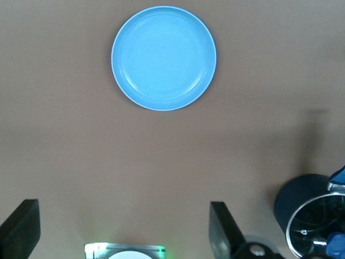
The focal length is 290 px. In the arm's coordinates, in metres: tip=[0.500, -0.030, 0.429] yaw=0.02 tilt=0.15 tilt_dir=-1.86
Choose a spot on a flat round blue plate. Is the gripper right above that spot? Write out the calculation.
Flat round blue plate: pixel (164, 57)
Going straight down, the gripper lands at: (148, 79)
Error right in the image ≈ 0.033 m
Error up in the image ≈ 0.041 m
Image right, in the arm's axes = (cos(yaw), sin(yaw)) = (cos(0.02), sin(0.02)) = (1.000, 0.020)
Image up, in the arm's axes = (-sin(yaw), cos(yaw)) = (-0.020, 1.000)
Move = error right * image right + error up * image up = 0.033 * (1.000, 0.020) + 0.041 * (-0.020, 1.000) = (0.032, 0.042) m
New position = tip + move = (0.500, -0.030) + (0.032, 0.042) = (0.532, 0.012) m
Length of the move = sqrt(0.032^2 + 0.042^2) = 0.053 m
Lined up (within 0.02 m)? 0.053 >= 0.02, so no
